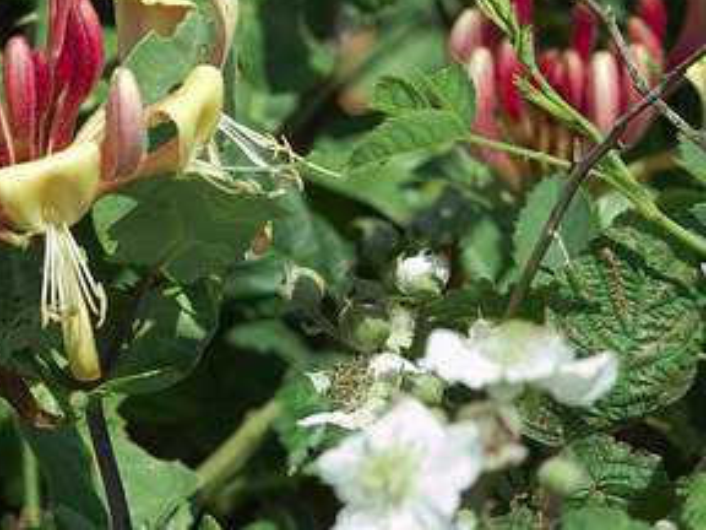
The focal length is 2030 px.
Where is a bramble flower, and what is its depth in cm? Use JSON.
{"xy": [518, 361], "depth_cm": 22.7}
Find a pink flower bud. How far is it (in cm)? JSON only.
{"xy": [79, 69], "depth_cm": 27.0}
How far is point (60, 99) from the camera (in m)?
0.275
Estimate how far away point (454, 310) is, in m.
0.291
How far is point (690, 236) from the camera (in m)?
0.274
